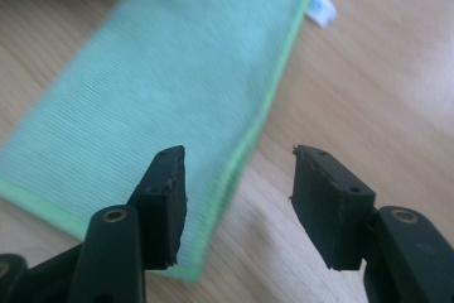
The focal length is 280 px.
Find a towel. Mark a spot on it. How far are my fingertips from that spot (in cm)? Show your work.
Where the fingertips would meet: at (238, 167), depth ≈ 11.2 cm
Towel: at (165, 85), depth ≈ 17.6 cm
Ahead = object depth - fingertip depth = 17.6 - 11.2 = 6.4 cm
Right of the fingertips ≈ -4.1 cm
Down from the fingertips ≈ -4.9 cm
Total distance = sqrt(ahead^2 + right^2 + down^2) = sqrt(6.4^2 + (-4.1)^2 + (-4.9)^2) = 9.0 cm
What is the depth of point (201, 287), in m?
0.129
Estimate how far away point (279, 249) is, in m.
0.137
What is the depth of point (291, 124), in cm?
16.6
